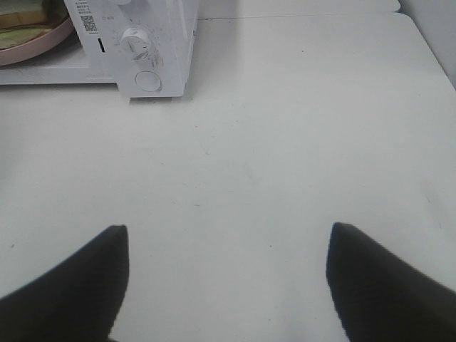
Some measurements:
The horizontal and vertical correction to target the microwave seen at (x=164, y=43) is 2.9 inches left and 1.8 inches up.
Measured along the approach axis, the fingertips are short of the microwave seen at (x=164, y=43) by 14.7 inches.
